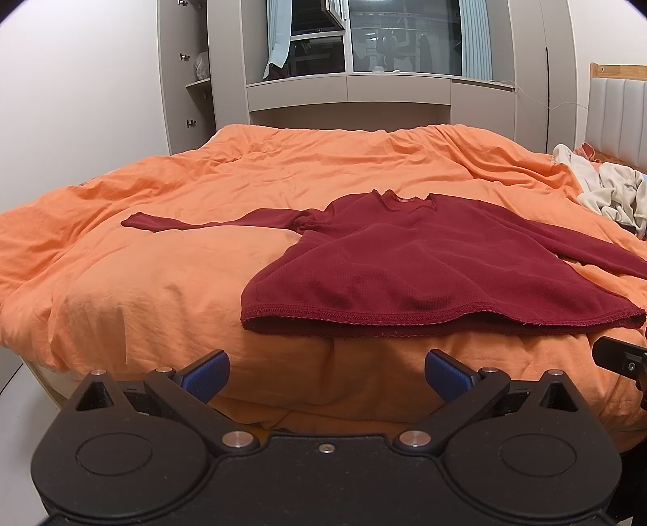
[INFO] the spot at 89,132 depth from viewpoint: 117.1cm.
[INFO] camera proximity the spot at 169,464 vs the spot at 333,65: The spot at 169,464.
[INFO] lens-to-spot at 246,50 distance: 168.9cm.
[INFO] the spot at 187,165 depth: 100.5cm.
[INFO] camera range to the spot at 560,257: 42.1cm.
